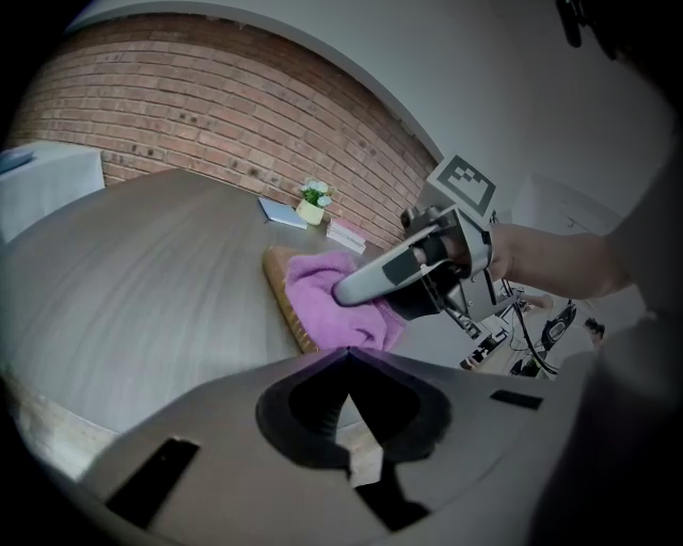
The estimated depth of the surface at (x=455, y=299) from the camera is 133 mm.
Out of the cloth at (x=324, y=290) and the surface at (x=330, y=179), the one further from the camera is the surface at (x=330, y=179).
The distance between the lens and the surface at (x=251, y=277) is 229 mm.
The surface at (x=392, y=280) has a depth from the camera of 127 mm.
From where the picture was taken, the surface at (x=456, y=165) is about 118 mm away.
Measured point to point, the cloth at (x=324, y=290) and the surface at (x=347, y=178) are 773 mm apart.
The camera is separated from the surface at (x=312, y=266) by 142 mm.
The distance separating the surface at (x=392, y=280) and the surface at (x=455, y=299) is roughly 68 mm.
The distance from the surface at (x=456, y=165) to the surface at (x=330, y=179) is 714 mm.
